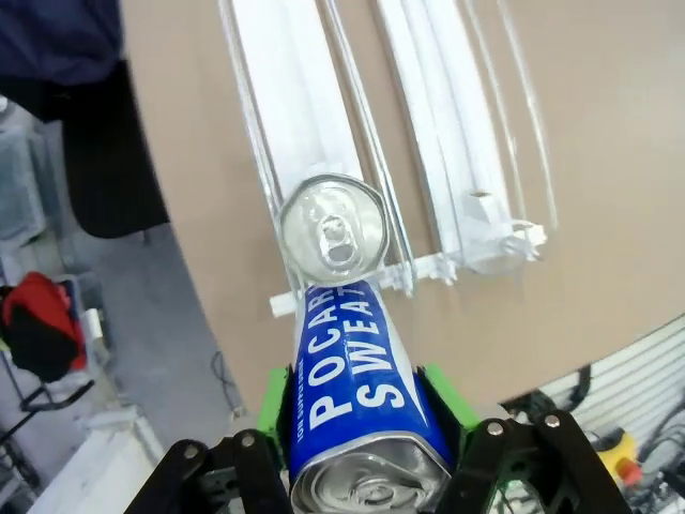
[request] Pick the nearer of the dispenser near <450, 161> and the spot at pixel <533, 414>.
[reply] dispenser near <450, 161>
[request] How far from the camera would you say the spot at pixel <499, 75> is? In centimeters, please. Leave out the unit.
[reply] 28.8
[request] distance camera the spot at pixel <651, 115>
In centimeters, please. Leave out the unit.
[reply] 30.1
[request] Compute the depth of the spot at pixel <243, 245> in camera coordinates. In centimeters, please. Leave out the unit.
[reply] 31.3
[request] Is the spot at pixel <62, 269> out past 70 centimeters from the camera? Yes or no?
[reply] yes
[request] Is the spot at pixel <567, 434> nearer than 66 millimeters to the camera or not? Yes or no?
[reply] no
